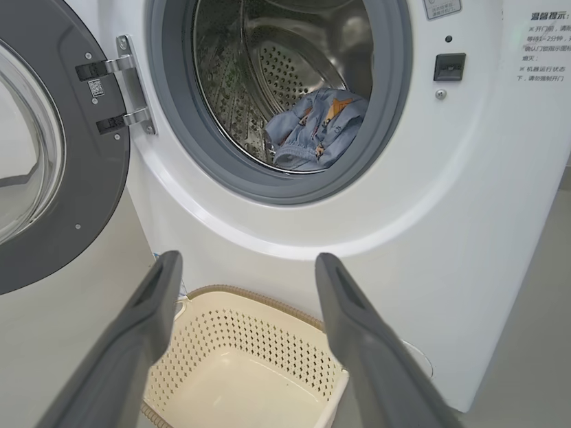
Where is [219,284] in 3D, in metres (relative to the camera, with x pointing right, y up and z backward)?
(-0.112, -0.122, -0.574)

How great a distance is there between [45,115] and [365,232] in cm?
41.1

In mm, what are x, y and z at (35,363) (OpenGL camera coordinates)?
(-458, -278, -564)

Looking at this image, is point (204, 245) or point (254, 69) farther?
point (254, 69)

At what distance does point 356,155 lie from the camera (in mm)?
363

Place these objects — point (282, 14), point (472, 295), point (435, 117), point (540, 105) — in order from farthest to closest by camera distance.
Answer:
point (282, 14) → point (472, 295) → point (435, 117) → point (540, 105)

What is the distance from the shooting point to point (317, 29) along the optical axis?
0.61m

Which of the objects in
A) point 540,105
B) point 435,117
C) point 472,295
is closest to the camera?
point 540,105

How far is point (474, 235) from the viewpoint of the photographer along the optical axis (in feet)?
1.09

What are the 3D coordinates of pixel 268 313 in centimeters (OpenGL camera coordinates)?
(-2.4, -14.8, -50.3)

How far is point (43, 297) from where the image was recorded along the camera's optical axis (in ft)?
2.34

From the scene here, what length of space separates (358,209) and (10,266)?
1.535 ft

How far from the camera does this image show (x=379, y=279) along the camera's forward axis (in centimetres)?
40.8

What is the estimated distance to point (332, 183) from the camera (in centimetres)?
40.0

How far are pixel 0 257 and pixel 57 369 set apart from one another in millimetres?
265

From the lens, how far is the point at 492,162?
0.968 feet

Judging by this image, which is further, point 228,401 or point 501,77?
point 228,401

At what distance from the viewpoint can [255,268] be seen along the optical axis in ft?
1.66

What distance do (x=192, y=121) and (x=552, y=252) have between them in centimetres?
74.6

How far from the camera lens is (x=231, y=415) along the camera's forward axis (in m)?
0.48

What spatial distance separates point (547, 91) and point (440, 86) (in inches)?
2.85
